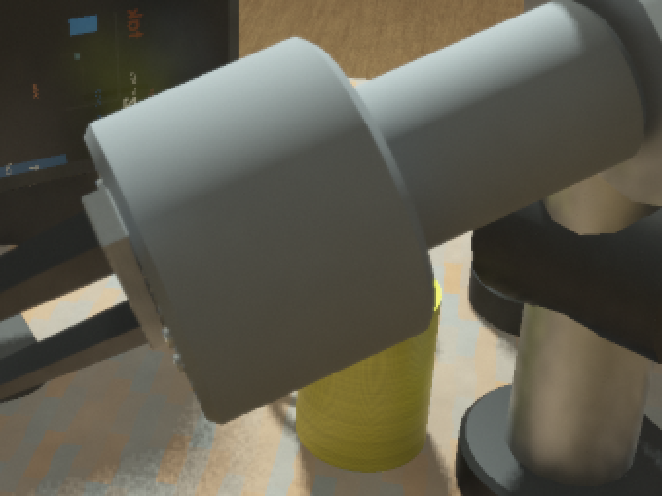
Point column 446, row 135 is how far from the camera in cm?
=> 27.4 centimeters.
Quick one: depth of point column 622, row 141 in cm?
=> 29.0 centimeters.
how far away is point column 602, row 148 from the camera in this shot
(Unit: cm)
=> 28.8 centimeters.
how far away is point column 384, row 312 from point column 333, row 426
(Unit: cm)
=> 46.3 centimeters.
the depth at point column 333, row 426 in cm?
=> 71.7 centimeters.
